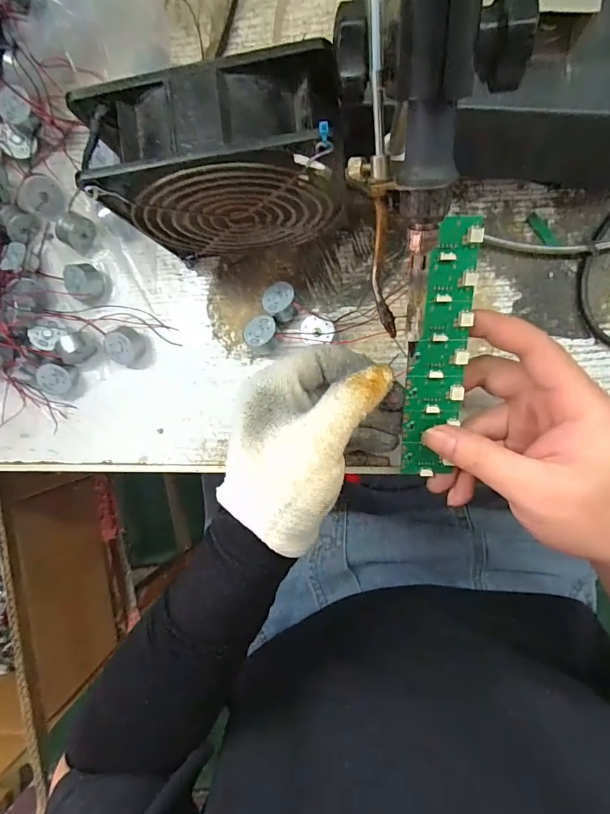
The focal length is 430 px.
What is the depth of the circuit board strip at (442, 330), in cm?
22.9
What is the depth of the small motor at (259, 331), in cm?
29.5
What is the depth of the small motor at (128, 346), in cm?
30.6
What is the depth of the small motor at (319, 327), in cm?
29.3
